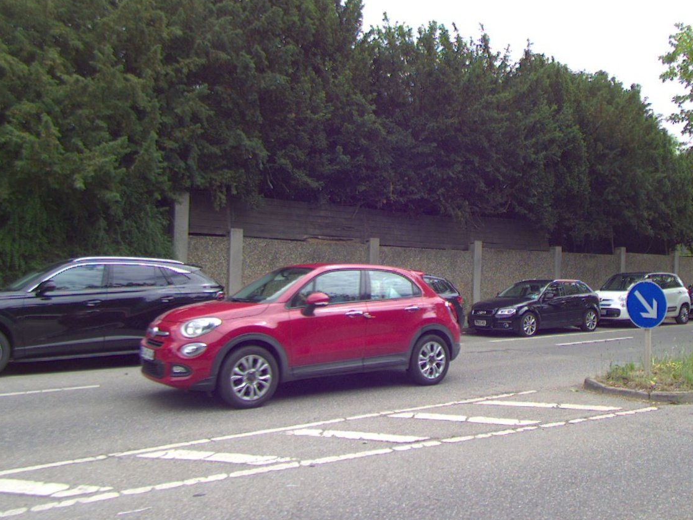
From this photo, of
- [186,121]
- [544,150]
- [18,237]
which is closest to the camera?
[18,237]

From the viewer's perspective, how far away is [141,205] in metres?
13.4

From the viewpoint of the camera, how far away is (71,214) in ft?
41.5

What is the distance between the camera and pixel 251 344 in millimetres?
7021

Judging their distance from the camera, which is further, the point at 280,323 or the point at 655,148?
the point at 655,148

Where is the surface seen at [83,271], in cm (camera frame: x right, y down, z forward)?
(-446, 20, 1083)

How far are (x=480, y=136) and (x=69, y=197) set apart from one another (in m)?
10.6

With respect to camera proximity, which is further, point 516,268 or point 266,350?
point 516,268

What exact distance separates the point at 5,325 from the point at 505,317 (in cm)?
1044

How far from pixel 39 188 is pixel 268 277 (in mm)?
5301

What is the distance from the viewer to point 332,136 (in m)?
16.0

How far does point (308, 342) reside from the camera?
7.11 meters

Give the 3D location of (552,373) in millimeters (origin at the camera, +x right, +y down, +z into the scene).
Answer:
(2942, 1549, 8440)

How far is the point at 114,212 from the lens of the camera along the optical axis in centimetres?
1315

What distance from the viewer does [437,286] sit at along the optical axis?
8.43m

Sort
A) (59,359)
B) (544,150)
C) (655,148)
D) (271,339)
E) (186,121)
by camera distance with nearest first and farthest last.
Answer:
(271,339)
(59,359)
(186,121)
(544,150)
(655,148)

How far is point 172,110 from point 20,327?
20.8 feet

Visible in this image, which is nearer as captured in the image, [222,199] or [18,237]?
[18,237]

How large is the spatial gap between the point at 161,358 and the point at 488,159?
39.4ft

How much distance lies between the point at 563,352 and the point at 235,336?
6382 millimetres

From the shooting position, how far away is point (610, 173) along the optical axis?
21.1 meters

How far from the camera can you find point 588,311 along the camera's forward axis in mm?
16405

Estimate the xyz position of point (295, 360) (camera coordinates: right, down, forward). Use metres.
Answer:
(-0.56, 1.09, 6.95)
